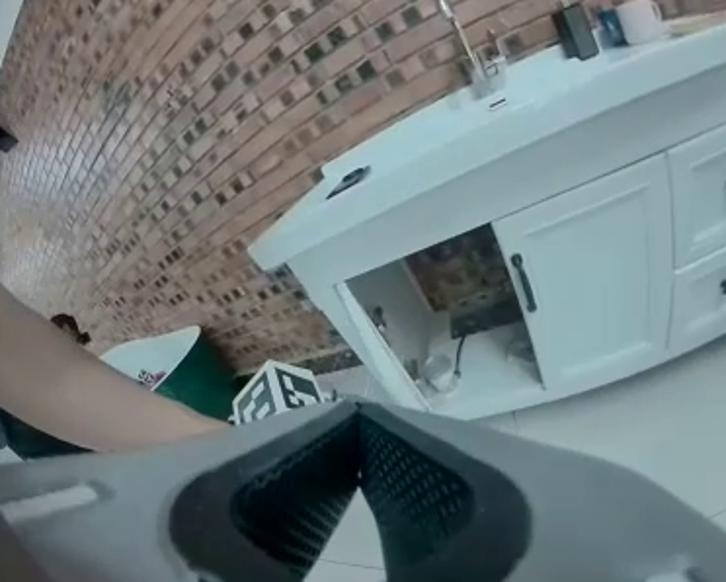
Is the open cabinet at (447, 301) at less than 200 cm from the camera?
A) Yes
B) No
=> A) Yes
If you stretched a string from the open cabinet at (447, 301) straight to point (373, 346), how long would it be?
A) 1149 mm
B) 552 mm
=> B) 552 mm
